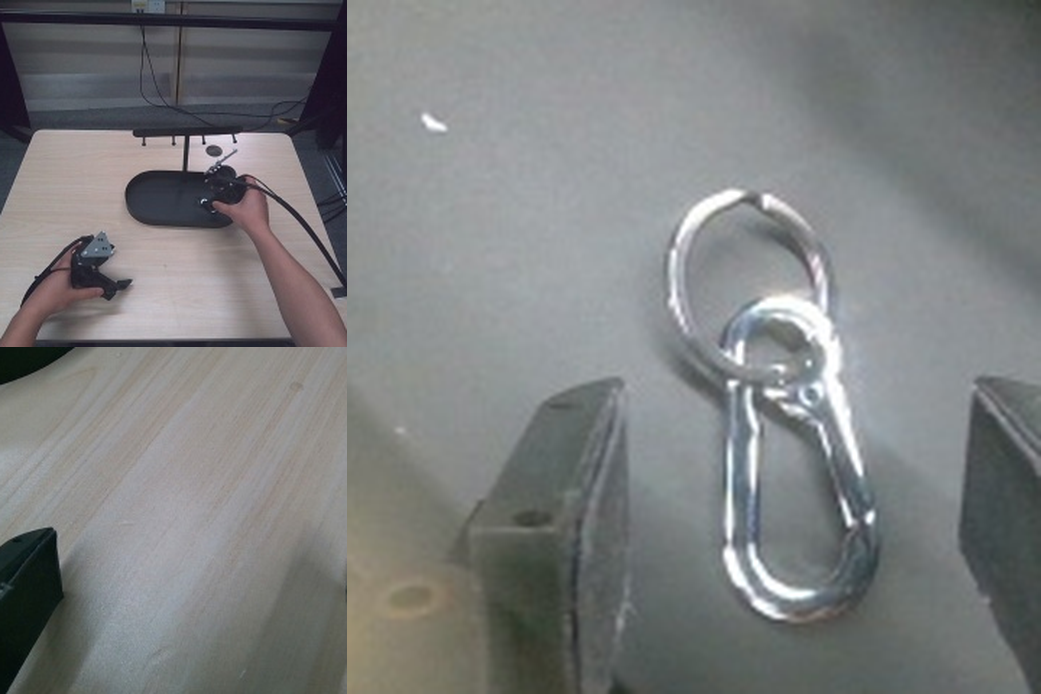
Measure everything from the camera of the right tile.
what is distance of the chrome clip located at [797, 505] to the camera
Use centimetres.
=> about 13.5 cm
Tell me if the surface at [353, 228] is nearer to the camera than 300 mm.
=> yes
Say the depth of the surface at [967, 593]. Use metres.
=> about 0.133 m
